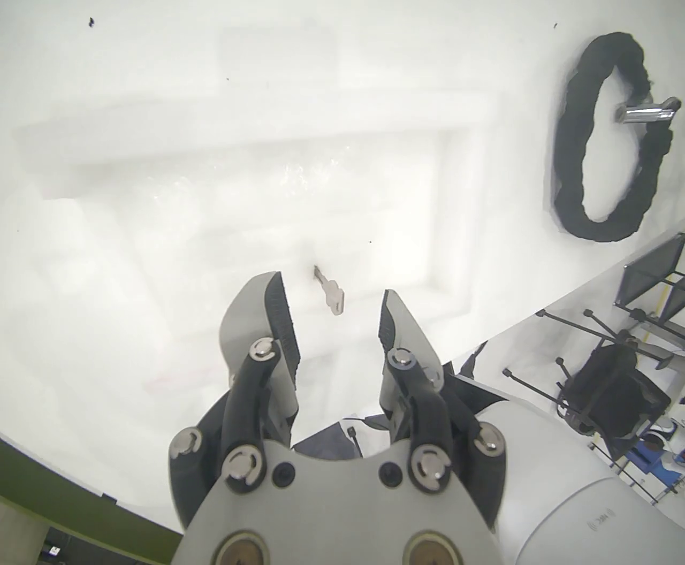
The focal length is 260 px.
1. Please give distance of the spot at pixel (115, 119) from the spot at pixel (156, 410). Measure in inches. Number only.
8.9
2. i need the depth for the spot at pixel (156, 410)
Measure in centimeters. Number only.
22.4
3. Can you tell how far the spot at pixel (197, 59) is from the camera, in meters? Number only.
0.133
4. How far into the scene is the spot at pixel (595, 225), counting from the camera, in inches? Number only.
10.2
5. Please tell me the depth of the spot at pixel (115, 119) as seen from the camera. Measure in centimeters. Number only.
13.2
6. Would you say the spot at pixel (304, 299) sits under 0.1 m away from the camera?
No.
